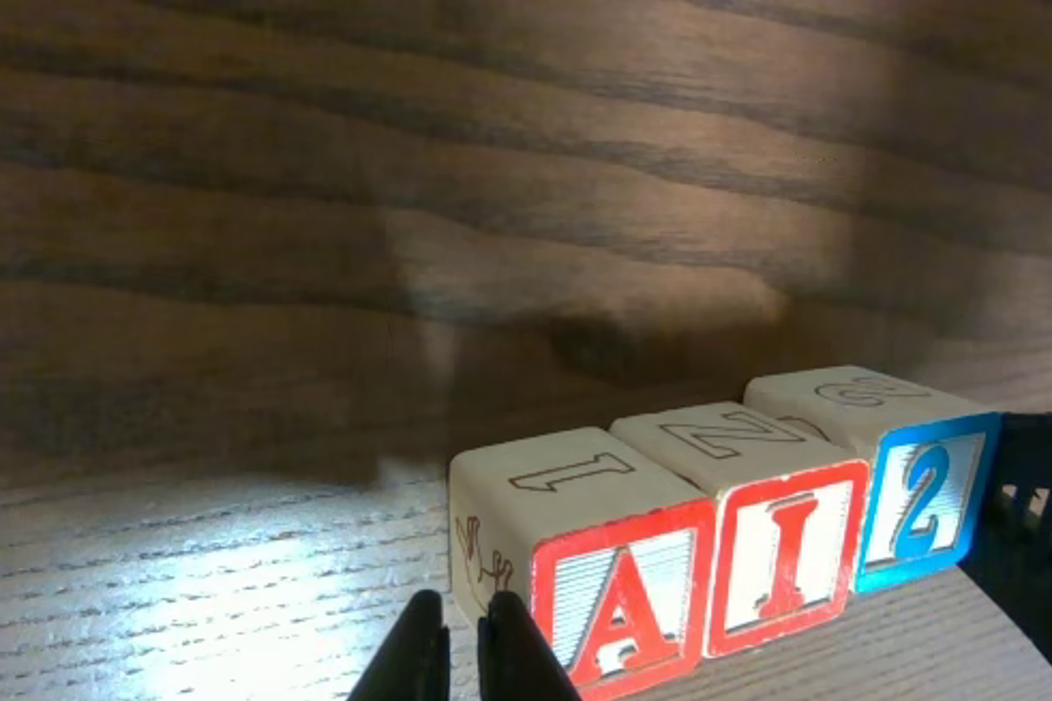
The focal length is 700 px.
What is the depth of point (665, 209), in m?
0.12
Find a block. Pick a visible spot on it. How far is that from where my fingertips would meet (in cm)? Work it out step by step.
Where the fingertips would meet: at (452, 632), depth: about 9.5 cm
Block: at (918, 429), depth: about 11.2 cm
Ahead = object depth - fingertip depth = 11.2 - 9.5 = 1.7 cm
Right of the fingertips: about 7.5 cm
Down from the fingertips: about -2.7 cm
Total distance = sqrt(ahead^2 + right^2 + down^2) = sqrt(1.7^2 + 7.5^2 + (-2.7)^2) = 8.2 cm
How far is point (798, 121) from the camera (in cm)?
12.1
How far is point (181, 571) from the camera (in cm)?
10.3
